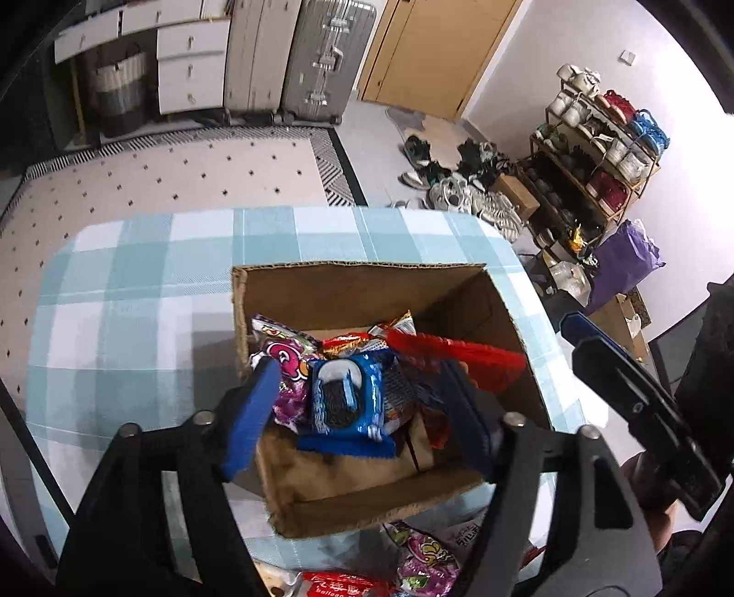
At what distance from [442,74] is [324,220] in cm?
240.6

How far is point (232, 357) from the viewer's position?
0.840 feet

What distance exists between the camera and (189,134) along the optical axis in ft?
3.774

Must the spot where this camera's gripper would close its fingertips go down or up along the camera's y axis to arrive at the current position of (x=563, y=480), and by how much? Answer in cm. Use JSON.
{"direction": "down", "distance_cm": 2.5}

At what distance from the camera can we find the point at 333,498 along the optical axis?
0.191 meters

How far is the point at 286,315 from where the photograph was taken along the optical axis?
9.44 inches

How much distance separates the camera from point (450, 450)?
0.789 feet

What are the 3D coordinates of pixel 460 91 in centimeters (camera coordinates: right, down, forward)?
(94.1, -183.0, 204.4)

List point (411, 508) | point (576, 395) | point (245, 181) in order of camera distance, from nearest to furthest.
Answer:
point (411, 508), point (576, 395), point (245, 181)

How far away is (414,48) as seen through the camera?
5.212 ft

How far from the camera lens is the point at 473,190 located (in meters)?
1.426

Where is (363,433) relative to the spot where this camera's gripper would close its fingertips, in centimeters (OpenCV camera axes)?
(0.3, 6.9, 5.2)

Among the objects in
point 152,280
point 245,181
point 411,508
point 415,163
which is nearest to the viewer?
point 411,508

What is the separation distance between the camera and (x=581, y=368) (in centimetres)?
16.0

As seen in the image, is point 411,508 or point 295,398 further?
point 295,398

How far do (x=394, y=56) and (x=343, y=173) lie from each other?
54.91 inches

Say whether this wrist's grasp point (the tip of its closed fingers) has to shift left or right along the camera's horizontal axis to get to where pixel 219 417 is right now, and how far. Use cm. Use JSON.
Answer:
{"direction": "left", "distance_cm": 4.2}

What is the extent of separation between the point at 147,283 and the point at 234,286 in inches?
7.41

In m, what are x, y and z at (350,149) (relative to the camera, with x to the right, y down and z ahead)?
(-0.051, -0.729, 1.364)

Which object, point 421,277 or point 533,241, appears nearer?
point 421,277

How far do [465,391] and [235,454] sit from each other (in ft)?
0.247

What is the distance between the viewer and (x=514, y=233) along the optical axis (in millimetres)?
1296

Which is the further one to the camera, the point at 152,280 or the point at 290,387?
the point at 152,280

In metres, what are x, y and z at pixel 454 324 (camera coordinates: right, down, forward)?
(0.103, 0.040, 0.295)

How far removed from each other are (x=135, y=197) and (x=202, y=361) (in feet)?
3.583

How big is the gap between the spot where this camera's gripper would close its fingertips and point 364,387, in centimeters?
7.9

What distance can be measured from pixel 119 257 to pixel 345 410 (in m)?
0.332
